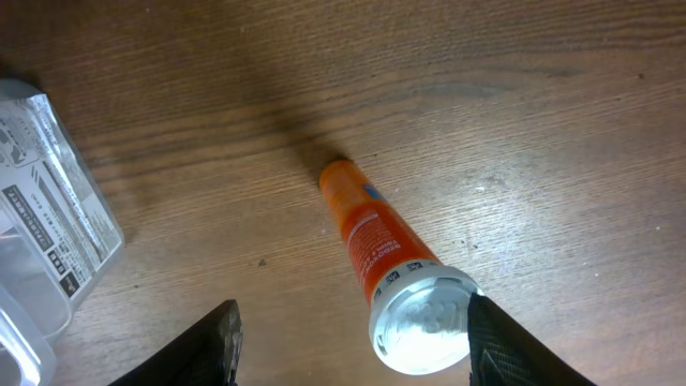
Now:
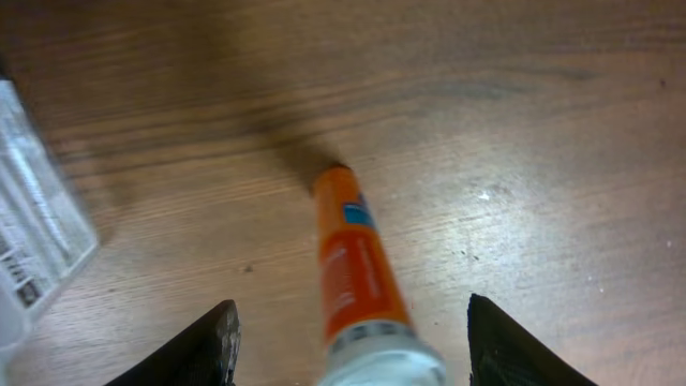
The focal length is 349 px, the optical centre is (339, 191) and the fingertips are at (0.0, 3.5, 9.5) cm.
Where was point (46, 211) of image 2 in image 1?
[80, 211]
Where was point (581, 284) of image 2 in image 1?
[576, 269]
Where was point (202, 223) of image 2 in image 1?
[218, 221]
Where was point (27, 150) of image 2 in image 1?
[62, 156]
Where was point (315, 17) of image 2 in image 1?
[319, 27]
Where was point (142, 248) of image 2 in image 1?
[163, 245]
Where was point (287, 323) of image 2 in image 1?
[299, 314]
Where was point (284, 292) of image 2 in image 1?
[295, 284]
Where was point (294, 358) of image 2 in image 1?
[306, 348]
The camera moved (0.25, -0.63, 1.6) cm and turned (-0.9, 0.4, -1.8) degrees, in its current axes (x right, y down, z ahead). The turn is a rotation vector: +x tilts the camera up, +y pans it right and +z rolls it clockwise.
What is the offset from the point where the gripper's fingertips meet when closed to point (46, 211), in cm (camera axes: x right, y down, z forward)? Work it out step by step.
In image 1: (80, 211)
Lens distortion: small
Corrected for the turn = (80, 211) rotated by (0.9, -0.4, 1.8) degrees = (76, 197)
Parallax in x = 76 - 46 = 30 px
Pixels from centre = 76 - 339 = -263 px
Depth = (focal length × move right - pixels from centre × move ahead) / parallax = (349 × 0.25 - (-263) × 1.6) / 30 = (87.25 - (-420.8)) / 30 = 508.05 / 30 = 16.9 cm
Right of the camera ≈ -14.4 cm
Down from the camera ≈ 1.0 cm
From the fingertips = (right, down, depth) - fingertips = (-14.4, 1.0, 16.9) - (0.0, 3.5, 9.5) = (-14.4, -2.5, 7.4) cm
Between the fingers? no
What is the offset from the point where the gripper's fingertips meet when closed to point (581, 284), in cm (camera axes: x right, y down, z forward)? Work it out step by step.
In image 1: (576, 269)
Lens distortion: small
Corrected for the turn = (576, 269) rotated by (0.9, -0.4, 1.8) degrees = (569, 270)
Parallax in y = 270 - 284 = -14 px
Pixels from centre = 270 - 191 = 79 px
Depth = (focal length × move down - pixels from centre × move ahead) / parallax = (349 × (-0.63) - 79 × 1.6) / (-14) = (-219.87 - 126.4) / (-14) = -346.27 / (-14) = 24.7 cm
Right of the camera ≈ 17.3 cm
Down from the camera ≈ 6.7 cm
From the fingertips = (right, down, depth) - fingertips = (17.3, 6.7, 24.7) - (0.0, 3.5, 9.5) = (17.3, 3.2, 15.2) cm
Between the fingers? no
